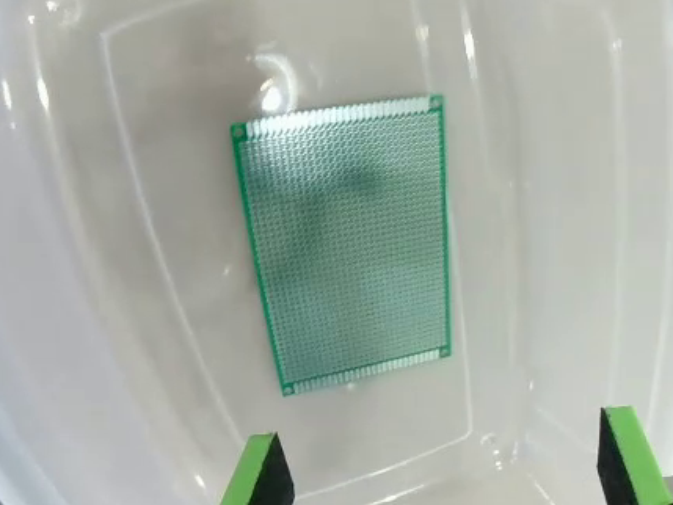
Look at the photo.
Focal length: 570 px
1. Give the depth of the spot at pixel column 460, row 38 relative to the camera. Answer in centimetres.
Roughly 20.5 centimetres.
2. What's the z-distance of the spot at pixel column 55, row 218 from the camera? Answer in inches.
Estimated at 7.6 inches.
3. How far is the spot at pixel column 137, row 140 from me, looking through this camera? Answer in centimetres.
Looks like 19.4 centimetres.
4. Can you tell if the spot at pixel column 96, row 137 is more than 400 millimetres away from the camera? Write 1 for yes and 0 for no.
0
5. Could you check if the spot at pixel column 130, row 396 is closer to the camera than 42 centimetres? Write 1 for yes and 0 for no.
1
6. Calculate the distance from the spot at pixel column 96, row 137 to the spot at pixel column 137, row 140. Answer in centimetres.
Roughly 1.5 centimetres in a straight line.
